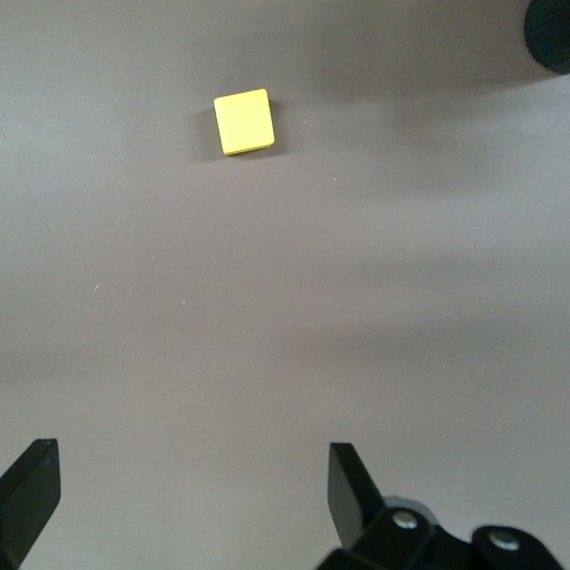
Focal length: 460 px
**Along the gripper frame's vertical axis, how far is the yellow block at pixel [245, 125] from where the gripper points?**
17.8 centimeters up

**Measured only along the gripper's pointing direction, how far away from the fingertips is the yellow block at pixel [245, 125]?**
28.5 centimeters

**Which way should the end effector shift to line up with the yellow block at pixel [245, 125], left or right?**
right

